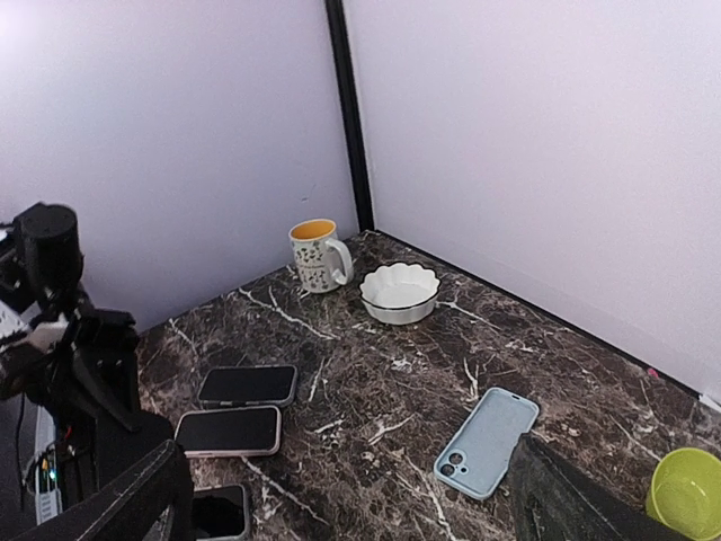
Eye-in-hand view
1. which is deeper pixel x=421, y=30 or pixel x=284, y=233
pixel x=284, y=233
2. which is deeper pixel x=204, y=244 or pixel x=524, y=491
pixel x=204, y=244
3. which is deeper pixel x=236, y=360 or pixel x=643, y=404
pixel x=236, y=360
